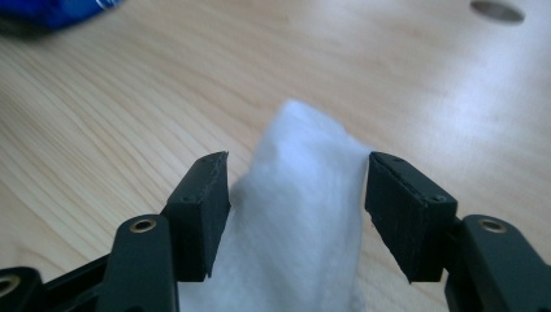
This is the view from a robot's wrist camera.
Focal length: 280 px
Q1. Camera distance of the point at (233, 78)? Roughly is fine. Tell me briefly.
A1. Roughly 19 cm.

Q2. Is it the point at (506, 60) or the point at (500, 203) that's farther from the camera? Tell me briefly.
A2. The point at (506, 60), I'd say.

Q3. I'd like the distance from the camera to the point at (460, 27). Roughly is fine. Tell me briefly.
A3. About 25 cm from the camera.

